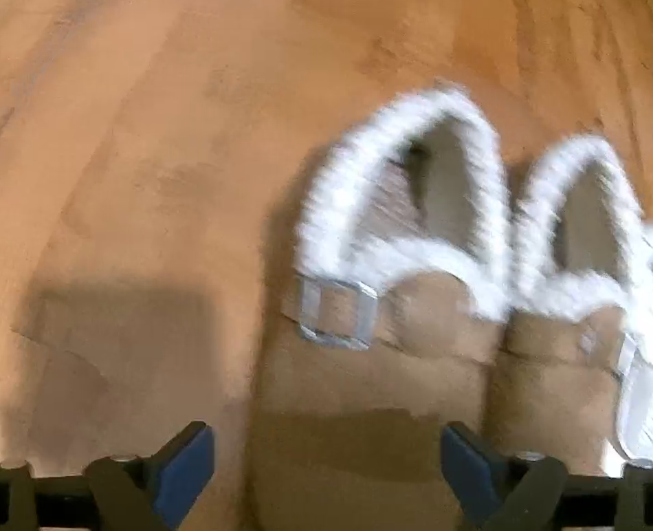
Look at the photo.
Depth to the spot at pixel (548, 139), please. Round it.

The spot at pixel (548, 139) sits about 38 cm away.

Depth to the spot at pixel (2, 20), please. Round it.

The spot at pixel (2, 20) sits about 29 cm away.

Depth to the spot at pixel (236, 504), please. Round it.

The spot at pixel (236, 504) sits about 21 cm away.

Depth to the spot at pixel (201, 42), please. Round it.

The spot at pixel (201, 42) sits about 32 cm away.

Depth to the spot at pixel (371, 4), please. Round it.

The spot at pixel (371, 4) sits about 38 cm away.

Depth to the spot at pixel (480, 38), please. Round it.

The spot at pixel (480, 38) sits about 41 cm away.

